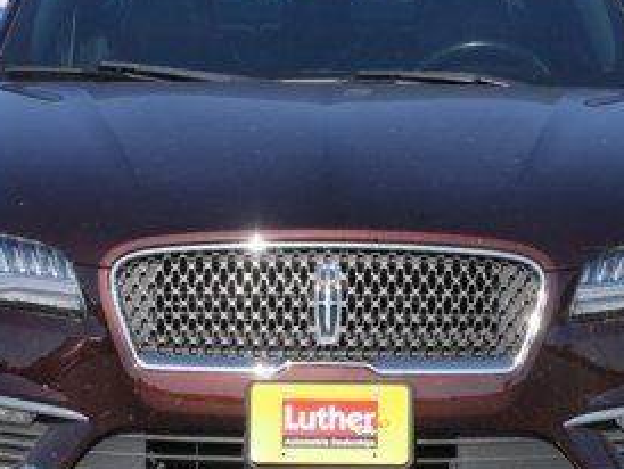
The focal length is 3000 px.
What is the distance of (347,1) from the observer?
25.3 feet

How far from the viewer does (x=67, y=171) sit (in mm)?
6553

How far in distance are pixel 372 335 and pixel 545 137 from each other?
32.4 inches

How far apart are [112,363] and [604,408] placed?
3.39 ft

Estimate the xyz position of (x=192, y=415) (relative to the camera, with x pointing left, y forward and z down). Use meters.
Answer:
(0.25, 6.19, 0.37)

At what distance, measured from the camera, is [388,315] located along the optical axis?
20.5 feet

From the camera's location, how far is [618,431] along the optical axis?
635 cm

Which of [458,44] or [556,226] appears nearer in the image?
[556,226]

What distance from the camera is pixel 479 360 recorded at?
625 cm

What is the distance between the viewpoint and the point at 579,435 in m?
6.31

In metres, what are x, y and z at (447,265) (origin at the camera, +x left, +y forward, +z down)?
(-0.28, 6.28, 0.06)

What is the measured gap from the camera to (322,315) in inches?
245

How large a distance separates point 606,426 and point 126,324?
1.03m

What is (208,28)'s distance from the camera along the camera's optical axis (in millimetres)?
7641

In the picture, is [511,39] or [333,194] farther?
[511,39]

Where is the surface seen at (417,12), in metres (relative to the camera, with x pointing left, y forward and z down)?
(-0.27, 7.70, -0.57)

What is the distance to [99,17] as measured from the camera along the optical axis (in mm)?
7699

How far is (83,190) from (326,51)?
126 cm

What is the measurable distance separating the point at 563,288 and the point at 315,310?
0.52 meters

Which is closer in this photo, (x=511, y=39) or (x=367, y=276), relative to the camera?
(x=367, y=276)

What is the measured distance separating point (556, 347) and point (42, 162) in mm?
1228
